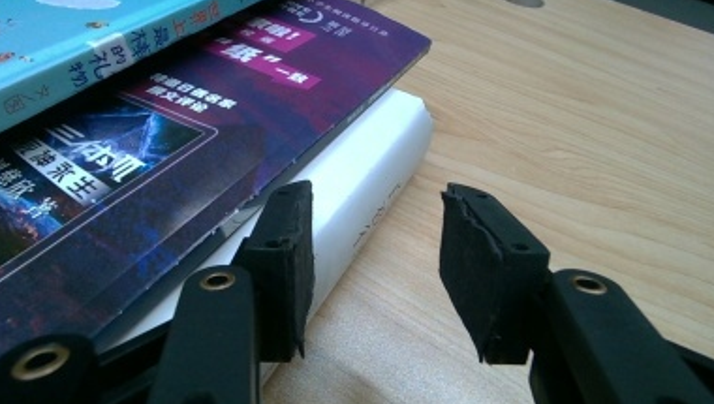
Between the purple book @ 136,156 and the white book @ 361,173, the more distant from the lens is the white book.
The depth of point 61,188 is 103 millimetres.
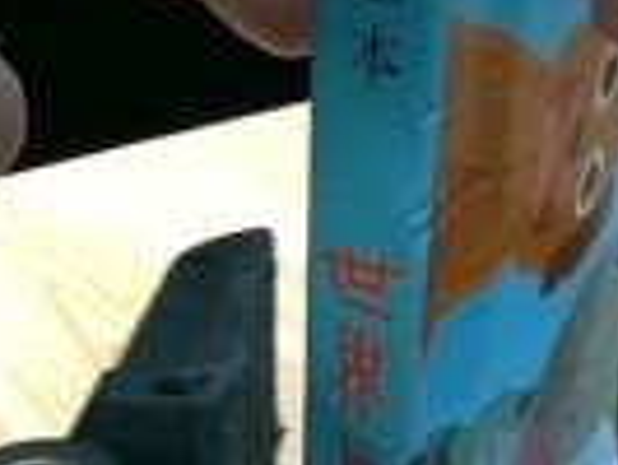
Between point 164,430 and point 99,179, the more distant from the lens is point 99,179.
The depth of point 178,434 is 73 millimetres.
